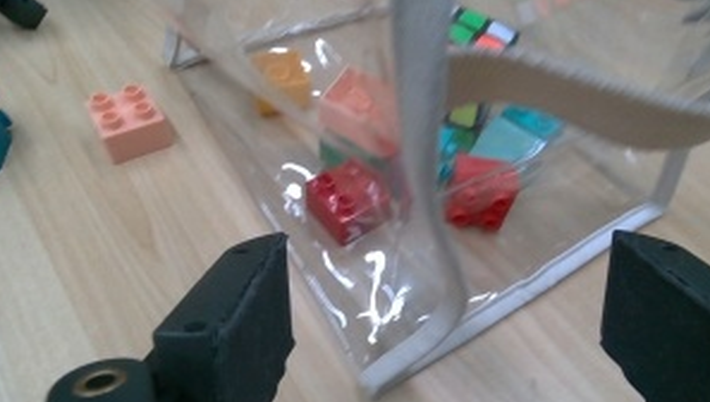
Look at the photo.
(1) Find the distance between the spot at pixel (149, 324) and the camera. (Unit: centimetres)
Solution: About 22.9 centimeters from the camera.
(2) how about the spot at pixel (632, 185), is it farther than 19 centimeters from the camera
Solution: Yes.
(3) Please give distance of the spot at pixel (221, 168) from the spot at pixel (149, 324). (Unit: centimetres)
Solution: Around 9.4 centimeters, point to point.
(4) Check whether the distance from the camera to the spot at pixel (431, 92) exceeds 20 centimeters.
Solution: No.
